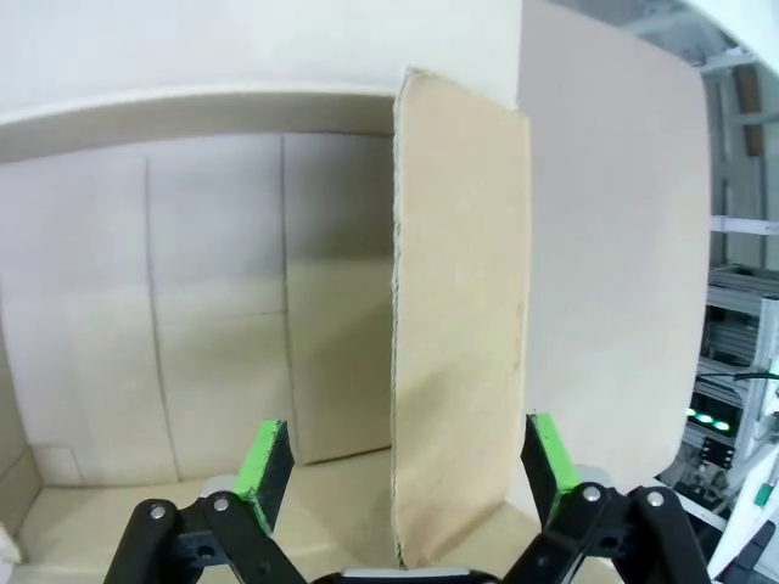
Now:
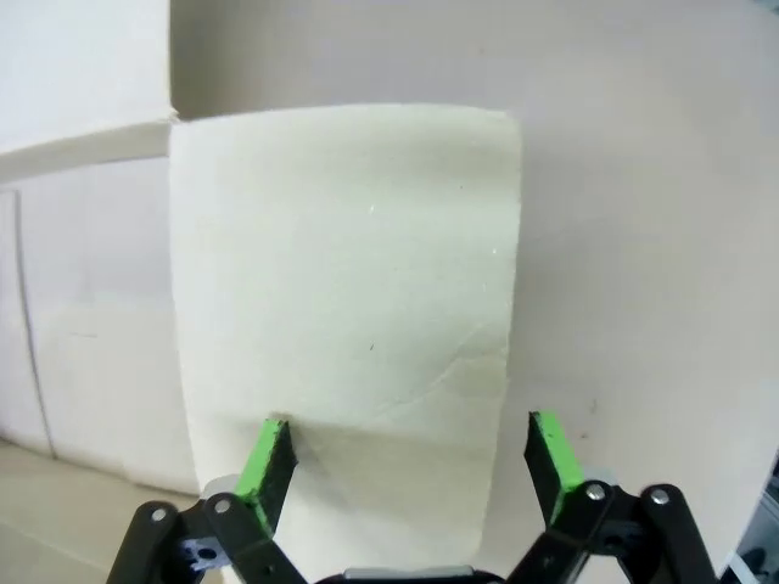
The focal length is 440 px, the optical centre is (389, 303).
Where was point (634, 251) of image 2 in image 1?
[627, 209]
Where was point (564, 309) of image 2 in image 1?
[600, 245]
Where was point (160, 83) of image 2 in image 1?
[509, 86]
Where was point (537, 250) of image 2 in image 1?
[587, 210]
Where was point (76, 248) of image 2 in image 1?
[248, 220]
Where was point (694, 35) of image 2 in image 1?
[646, 80]
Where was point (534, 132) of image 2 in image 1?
[582, 140]
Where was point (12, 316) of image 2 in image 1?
[122, 315]
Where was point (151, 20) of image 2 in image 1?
[507, 41]
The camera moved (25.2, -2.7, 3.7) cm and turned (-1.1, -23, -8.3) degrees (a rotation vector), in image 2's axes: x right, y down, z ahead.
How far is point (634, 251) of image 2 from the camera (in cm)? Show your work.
Same point in image 1: (627, 209)
Lens distortion: too large to triangulate
Depth by eye ≈ 23.9 cm
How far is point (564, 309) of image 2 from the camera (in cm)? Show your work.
Same point in image 1: (600, 245)
Lens distortion: too large to triangulate
Depth by eye ≈ 25.0 cm
